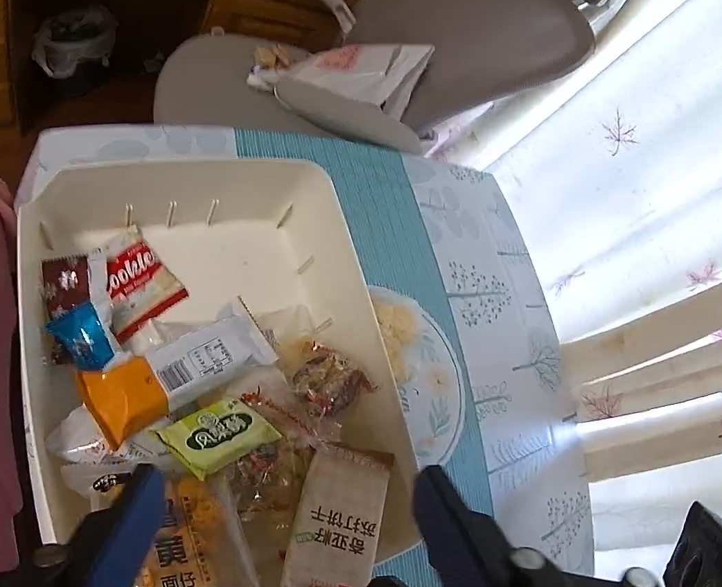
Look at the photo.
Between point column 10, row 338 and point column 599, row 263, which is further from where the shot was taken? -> Point column 599, row 263 is more distant.
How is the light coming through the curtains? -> Bright, slightly washed-out daylight
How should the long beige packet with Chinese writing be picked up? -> Grip it gently by its sides so the contents don't get crushed.
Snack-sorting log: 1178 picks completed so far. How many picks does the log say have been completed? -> 1178 picks
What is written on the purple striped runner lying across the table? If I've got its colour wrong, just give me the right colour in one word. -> Blue
